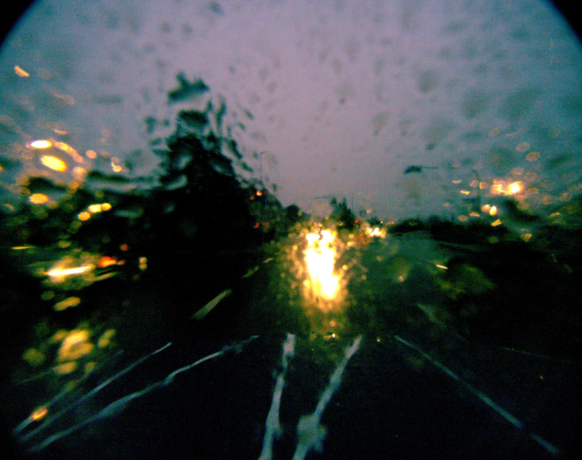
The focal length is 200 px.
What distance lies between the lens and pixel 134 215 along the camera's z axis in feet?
70.8

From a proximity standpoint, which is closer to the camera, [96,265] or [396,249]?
[96,265]

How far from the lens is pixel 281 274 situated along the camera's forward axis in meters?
7.64

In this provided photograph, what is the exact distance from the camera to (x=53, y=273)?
14.9 feet

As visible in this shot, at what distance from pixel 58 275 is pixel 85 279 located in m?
0.51

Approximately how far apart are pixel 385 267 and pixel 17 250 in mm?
33823

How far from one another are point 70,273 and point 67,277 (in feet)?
0.38

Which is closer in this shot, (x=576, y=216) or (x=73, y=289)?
(x=73, y=289)

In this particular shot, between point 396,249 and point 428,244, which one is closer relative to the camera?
point 396,249

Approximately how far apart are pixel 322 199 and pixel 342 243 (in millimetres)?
7534

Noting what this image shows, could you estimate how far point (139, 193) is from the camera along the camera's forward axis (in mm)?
38949

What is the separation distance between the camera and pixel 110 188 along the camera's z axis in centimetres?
3793

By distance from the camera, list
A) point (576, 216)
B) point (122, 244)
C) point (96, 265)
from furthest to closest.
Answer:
point (576, 216) > point (122, 244) > point (96, 265)

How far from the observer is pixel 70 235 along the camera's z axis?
26480 millimetres

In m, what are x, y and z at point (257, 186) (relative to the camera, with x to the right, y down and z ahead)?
(-7.22, -9.37, 42.18)

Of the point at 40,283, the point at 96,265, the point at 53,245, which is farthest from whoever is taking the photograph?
the point at 53,245

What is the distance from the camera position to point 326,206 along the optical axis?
27199 millimetres

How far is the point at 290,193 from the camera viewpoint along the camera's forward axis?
2752 cm

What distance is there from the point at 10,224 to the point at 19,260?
41612 millimetres

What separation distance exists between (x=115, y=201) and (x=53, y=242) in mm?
13262

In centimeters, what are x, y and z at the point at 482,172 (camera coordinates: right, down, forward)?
(1336, -420, 1433)

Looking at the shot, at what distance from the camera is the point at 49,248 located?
22779mm

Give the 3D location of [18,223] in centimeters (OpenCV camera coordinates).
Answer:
(-3526, -112, 2639)
